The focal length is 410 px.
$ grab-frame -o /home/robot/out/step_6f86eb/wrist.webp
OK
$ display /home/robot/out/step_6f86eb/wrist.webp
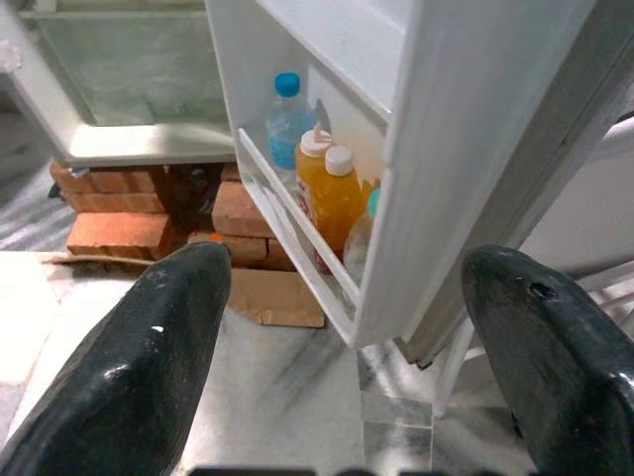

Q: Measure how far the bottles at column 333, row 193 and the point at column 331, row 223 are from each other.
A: 40 millimetres
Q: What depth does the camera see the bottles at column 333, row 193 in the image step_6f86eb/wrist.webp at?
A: 453 millimetres
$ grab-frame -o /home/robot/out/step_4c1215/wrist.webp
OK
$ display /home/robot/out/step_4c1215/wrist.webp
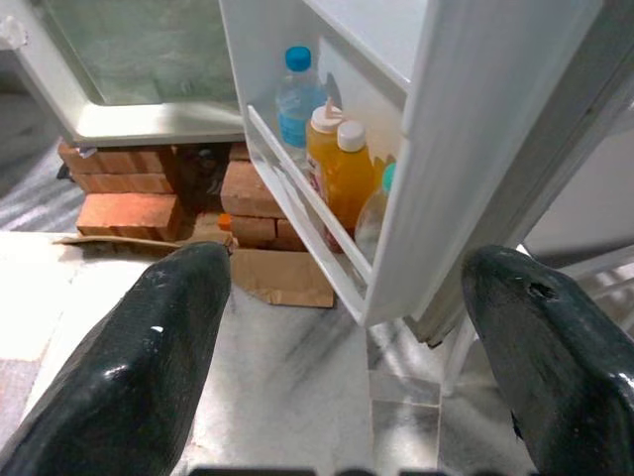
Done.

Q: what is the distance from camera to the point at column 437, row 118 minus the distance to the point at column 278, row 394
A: -539 millimetres
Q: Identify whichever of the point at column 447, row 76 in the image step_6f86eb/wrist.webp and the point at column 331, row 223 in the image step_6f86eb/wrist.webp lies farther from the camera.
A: the point at column 331, row 223 in the image step_6f86eb/wrist.webp
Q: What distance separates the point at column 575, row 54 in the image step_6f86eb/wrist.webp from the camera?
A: 202 millimetres
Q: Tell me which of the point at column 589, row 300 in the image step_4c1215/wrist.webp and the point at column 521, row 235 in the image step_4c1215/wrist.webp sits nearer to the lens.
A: the point at column 589, row 300 in the image step_4c1215/wrist.webp
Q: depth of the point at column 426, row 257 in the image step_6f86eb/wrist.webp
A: 339 millimetres
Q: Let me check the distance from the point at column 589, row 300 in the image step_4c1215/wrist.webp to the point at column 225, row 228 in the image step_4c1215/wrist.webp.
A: 901 millimetres
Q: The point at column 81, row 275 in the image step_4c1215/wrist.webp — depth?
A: 884 millimetres
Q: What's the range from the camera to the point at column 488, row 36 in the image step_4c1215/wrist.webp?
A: 184 millimetres
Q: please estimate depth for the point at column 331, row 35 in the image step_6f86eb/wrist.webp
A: 296 millimetres
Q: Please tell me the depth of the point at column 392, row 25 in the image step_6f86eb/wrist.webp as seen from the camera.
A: 288 millimetres
